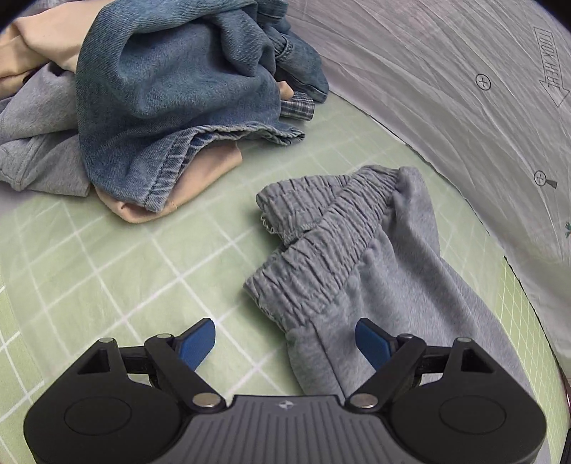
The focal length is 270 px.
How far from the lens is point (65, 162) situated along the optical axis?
5.47 inches

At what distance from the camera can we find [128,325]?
13.7 cm

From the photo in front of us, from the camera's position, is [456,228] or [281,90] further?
[456,228]

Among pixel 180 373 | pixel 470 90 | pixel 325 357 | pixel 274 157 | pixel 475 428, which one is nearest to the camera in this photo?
pixel 475 428

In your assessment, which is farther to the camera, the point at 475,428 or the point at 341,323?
the point at 341,323

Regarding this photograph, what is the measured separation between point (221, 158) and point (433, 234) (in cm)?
20.3

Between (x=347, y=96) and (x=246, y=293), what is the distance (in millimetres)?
390

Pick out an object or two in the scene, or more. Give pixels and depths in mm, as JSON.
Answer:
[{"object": "waistband", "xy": [321, 228], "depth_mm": 173}, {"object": "green grid mat", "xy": [107, 271], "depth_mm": 145}]

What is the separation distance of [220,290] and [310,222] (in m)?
0.08

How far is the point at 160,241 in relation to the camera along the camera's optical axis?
169mm

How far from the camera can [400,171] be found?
0.23 metres

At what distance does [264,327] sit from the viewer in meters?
0.17

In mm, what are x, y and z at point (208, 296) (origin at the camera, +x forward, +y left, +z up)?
(165, 49, -23)

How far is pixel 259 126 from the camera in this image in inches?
8.13

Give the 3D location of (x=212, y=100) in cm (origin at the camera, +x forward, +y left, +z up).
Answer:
(17.1, 5.5, 12.0)

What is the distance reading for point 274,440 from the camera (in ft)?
0.15

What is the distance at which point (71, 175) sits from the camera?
0.469ft

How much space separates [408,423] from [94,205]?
21.8cm
